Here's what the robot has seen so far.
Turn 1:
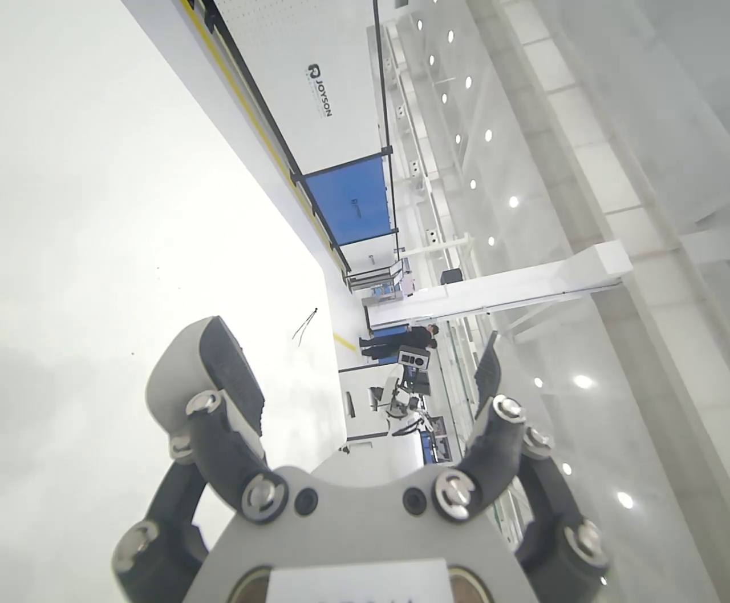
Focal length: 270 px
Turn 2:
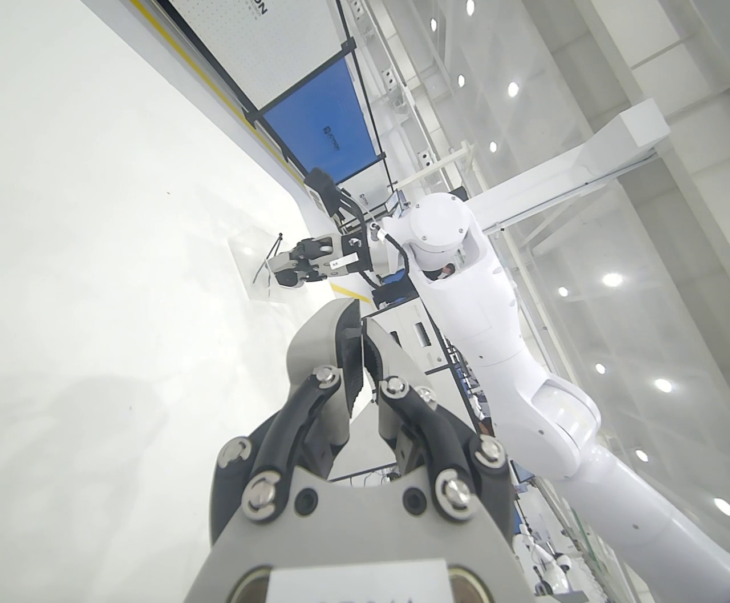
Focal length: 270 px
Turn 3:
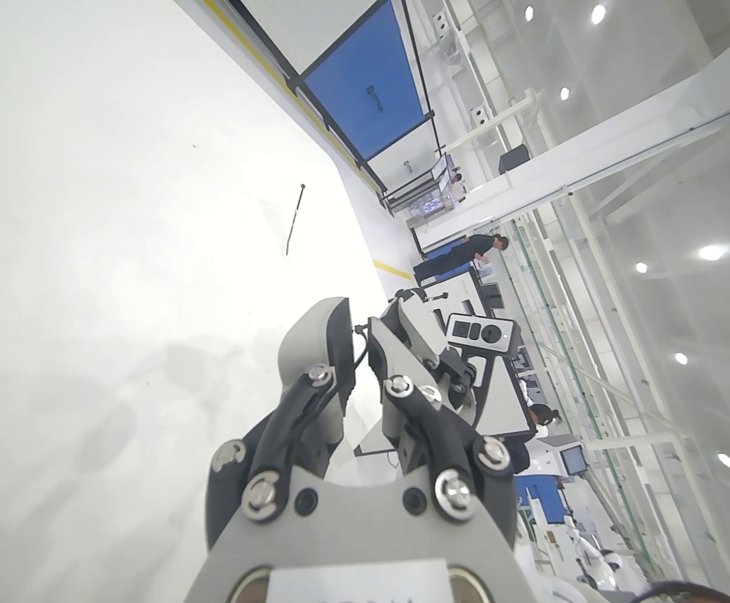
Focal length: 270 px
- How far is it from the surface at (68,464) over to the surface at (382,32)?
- 2.61 meters.
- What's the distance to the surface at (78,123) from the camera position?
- 0.17 meters.
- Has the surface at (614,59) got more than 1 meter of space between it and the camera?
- Yes.
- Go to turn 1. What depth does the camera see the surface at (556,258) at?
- 3.65 meters.
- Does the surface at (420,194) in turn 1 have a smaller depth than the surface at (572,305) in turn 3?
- No.
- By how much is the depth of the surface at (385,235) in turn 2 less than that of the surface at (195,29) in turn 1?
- 0.94 meters.
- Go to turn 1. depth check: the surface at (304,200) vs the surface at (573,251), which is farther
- The surface at (573,251).
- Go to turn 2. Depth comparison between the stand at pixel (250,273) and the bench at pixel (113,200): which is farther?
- The stand.
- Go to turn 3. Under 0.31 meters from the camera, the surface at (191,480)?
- Yes.
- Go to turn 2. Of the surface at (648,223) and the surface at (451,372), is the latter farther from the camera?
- No.
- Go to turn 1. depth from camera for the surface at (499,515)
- 4.53 meters.
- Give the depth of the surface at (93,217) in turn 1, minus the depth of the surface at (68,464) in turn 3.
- 0.08 meters.
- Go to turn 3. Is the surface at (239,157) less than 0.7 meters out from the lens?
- Yes.
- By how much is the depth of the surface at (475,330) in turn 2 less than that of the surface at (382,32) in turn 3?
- 1.42 meters.
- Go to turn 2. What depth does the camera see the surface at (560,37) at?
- 2.54 meters.
